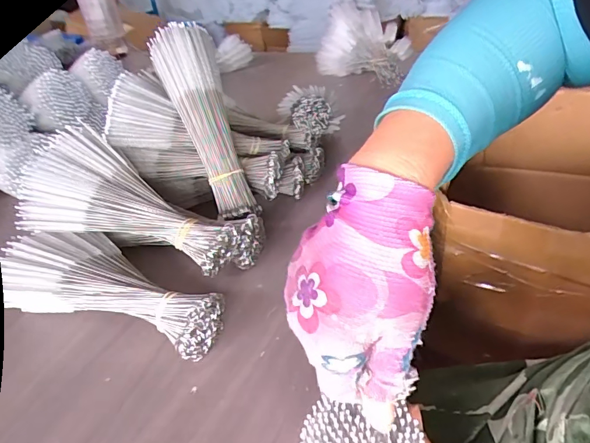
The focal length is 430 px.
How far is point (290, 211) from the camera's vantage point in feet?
1.740

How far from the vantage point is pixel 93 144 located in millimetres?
438

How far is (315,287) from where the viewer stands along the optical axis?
0.227m

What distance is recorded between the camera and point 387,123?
0.786ft

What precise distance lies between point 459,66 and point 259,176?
28.3 centimetres

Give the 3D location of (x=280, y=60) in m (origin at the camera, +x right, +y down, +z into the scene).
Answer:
(-0.039, -0.442, 1.197)

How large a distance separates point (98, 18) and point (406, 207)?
1.600m

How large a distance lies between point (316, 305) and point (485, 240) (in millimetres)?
338

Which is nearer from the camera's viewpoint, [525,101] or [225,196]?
[525,101]

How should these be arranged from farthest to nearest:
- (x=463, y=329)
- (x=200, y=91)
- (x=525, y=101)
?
(x=463, y=329)
(x=200, y=91)
(x=525, y=101)

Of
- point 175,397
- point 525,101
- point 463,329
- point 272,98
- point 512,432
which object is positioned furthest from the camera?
point 272,98

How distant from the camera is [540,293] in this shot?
1.599ft

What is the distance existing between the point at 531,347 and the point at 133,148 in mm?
526

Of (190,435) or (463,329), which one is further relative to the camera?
(463,329)

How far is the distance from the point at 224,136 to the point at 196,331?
0.742ft

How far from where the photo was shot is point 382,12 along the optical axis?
7.927 feet

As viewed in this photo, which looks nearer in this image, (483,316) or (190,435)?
(190,435)

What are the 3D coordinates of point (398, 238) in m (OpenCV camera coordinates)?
(0.050, 0.008, 0.208)

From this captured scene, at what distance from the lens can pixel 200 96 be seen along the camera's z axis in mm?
460

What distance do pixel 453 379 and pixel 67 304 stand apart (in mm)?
356

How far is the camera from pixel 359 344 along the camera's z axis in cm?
21.3

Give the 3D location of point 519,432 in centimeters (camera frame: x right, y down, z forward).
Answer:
(15.1, 14.2, 29.3)

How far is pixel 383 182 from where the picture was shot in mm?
212
